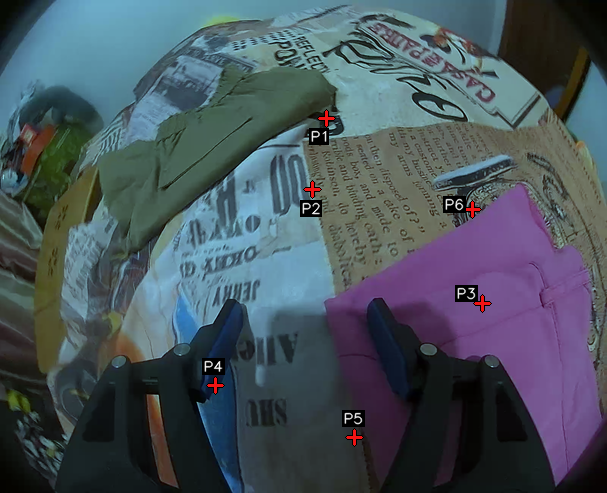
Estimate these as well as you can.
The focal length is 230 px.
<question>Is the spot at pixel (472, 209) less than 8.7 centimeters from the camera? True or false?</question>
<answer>False</answer>
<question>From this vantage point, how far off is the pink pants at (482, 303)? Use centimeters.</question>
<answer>9 centimeters</answer>
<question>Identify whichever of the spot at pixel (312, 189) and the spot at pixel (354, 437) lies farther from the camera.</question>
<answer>The spot at pixel (312, 189)</answer>
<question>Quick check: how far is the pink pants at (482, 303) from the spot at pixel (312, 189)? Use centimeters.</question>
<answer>14 centimeters</answer>
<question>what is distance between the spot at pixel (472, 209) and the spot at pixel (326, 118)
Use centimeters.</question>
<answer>15 centimeters</answer>
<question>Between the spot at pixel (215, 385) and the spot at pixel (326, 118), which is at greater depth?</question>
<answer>The spot at pixel (326, 118)</answer>
